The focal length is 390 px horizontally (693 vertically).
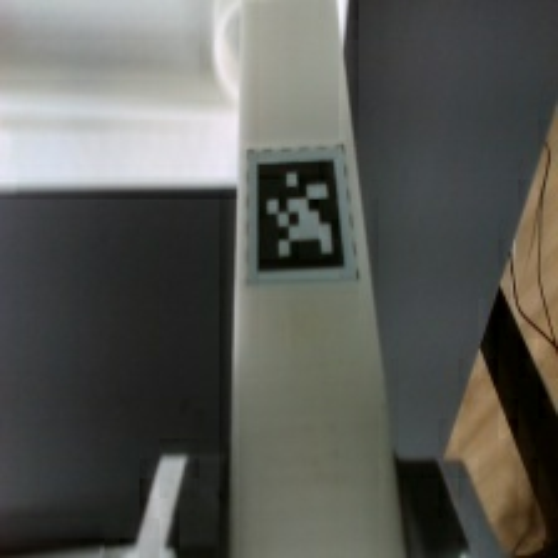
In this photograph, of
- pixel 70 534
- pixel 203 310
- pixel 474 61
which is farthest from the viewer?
pixel 70 534

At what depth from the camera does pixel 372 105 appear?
262 millimetres

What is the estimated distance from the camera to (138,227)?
0.881 feet

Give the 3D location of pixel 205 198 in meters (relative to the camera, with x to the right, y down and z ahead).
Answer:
(-0.053, -0.029, 0.267)

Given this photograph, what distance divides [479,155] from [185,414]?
0.269 meters

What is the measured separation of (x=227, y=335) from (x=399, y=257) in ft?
0.473

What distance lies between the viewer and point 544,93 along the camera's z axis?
0.906 feet

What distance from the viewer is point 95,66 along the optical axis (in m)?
0.210

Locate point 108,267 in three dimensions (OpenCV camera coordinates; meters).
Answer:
(-0.123, -0.003, 0.279)

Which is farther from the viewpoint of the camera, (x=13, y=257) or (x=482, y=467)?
(x=482, y=467)

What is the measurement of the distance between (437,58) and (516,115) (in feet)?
0.240

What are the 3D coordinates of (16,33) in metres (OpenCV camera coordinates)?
(-0.137, -0.070, 0.202)

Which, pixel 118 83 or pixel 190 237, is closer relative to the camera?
pixel 118 83

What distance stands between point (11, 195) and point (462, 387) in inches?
15.65

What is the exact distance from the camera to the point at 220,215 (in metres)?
0.274

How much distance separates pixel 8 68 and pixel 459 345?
1.209 ft

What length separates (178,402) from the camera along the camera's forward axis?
34.5cm

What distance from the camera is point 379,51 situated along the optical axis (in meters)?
0.248

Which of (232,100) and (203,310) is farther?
(203,310)

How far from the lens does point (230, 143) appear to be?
0.214 metres

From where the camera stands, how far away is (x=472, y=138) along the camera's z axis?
0.936 feet

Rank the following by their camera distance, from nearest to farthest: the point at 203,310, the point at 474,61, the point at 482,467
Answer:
the point at 474,61 → the point at 203,310 → the point at 482,467

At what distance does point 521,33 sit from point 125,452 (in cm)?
36.5
